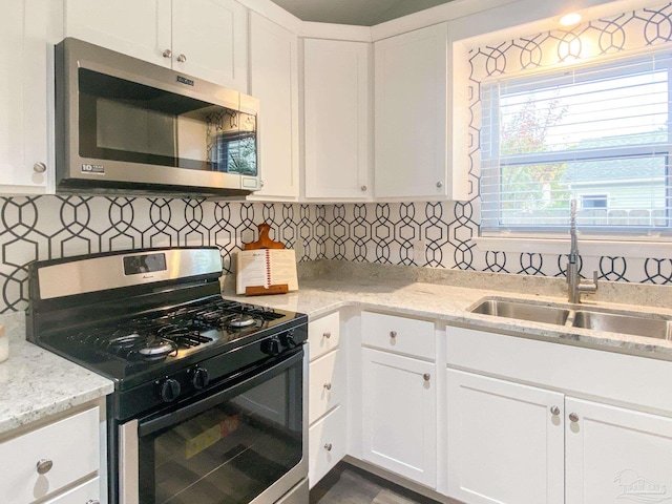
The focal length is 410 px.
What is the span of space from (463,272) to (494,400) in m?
0.81

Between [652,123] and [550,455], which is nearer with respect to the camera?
[550,455]

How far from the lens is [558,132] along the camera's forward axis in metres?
2.01

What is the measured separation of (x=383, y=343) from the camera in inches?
74.9

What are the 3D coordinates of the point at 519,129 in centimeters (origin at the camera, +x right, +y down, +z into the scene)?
(96, -64, 212)

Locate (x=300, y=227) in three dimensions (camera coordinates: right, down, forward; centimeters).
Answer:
(-23, -16, 267)

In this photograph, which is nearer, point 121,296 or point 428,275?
point 121,296

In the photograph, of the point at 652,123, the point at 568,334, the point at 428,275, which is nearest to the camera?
the point at 568,334

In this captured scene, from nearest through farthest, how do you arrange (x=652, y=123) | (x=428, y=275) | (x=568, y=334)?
1. (x=568, y=334)
2. (x=652, y=123)
3. (x=428, y=275)

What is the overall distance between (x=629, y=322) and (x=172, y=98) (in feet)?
6.65

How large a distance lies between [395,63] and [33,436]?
212cm

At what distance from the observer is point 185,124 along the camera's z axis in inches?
58.7

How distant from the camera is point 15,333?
4.51ft

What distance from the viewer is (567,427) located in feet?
4.80

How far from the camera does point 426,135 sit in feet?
6.81

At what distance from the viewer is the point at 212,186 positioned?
1561 millimetres

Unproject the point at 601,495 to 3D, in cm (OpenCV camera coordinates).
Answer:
(92, 85, 142)

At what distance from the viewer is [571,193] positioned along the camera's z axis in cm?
200

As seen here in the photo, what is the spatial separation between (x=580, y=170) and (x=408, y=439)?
1513mm

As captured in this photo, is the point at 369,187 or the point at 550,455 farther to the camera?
the point at 369,187

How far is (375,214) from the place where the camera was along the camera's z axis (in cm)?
262

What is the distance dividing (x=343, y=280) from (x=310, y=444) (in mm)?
1017

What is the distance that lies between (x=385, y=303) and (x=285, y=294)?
1.78ft
